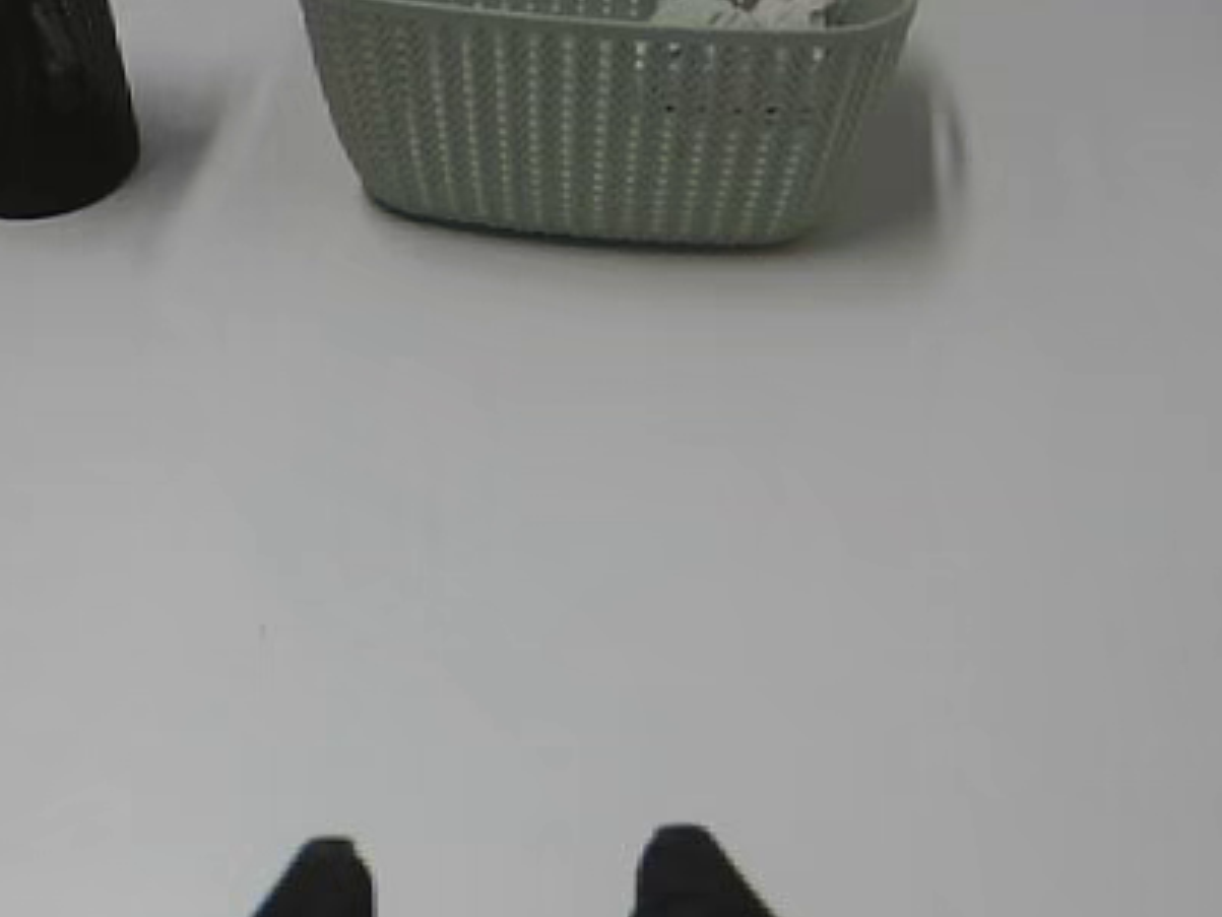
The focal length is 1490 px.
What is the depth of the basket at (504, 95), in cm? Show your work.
True span ~ 17.9 cm
Edge pixels: (330, 105), (873, 105)
Span in the image = 873 - 330 = 543 px
Depth = focal length * true span / span in the image = 1490 * 17.9 / 543 = 49.1 cm
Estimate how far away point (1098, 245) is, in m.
0.530
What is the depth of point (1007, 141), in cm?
56.8
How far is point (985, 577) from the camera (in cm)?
43.7
